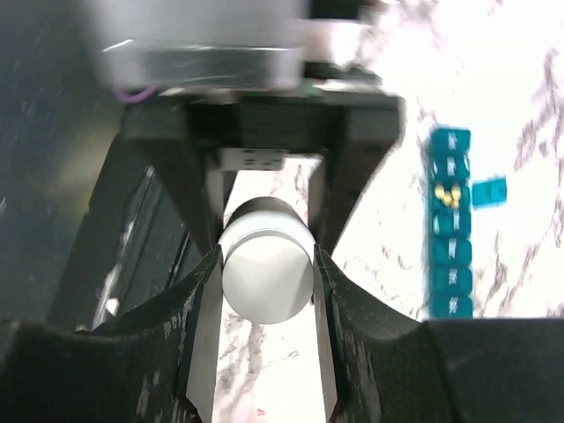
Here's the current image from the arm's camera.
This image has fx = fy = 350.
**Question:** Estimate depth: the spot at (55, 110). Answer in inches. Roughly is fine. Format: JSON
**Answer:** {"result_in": 17}

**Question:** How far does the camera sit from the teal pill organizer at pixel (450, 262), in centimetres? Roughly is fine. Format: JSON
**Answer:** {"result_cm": 35}

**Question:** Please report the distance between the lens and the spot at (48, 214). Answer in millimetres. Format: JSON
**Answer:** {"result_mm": 412}

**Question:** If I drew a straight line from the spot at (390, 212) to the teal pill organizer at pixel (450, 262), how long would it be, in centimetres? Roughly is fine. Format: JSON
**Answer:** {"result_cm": 8}

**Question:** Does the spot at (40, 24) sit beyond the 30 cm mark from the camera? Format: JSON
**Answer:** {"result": true}

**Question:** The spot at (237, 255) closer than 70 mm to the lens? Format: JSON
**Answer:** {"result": false}

